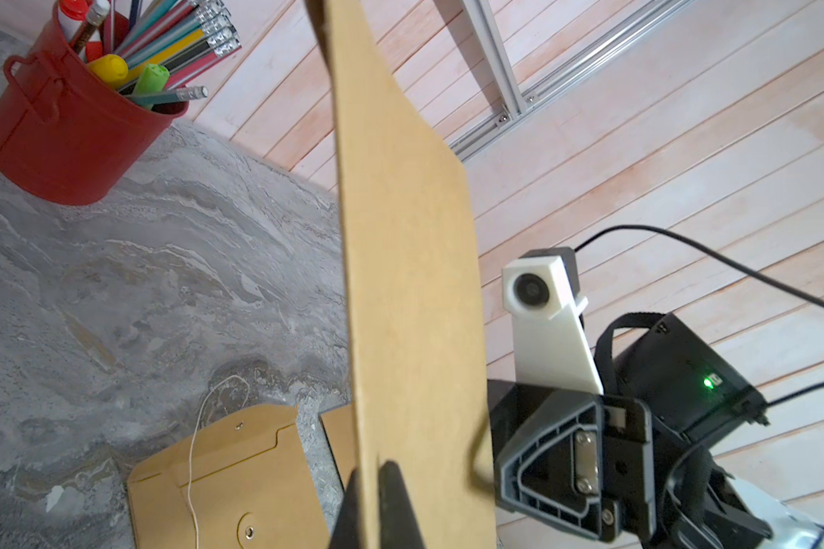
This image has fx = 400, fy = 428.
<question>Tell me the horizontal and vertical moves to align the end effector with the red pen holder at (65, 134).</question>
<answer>To face the red pen holder head-on, the hand should translate 21.4 centimeters left and 3.2 centimeters up.</answer>
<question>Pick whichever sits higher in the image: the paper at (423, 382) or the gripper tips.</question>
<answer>In the image, the paper at (423, 382) appears higher than the gripper tips.</answer>
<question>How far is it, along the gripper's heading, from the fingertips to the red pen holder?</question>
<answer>The along-axis distance from the fingertips to the red pen holder works out to 22.0 centimeters.</answer>
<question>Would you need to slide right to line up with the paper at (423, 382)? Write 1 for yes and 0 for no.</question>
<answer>1</answer>
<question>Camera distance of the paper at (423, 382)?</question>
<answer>Relative to the camera, the paper at (423, 382) sits at a depth of 13.2 centimeters.</answer>
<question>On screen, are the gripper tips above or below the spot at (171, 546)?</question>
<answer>The gripper tips appear above the spot at (171, 546) in the photo.</answer>
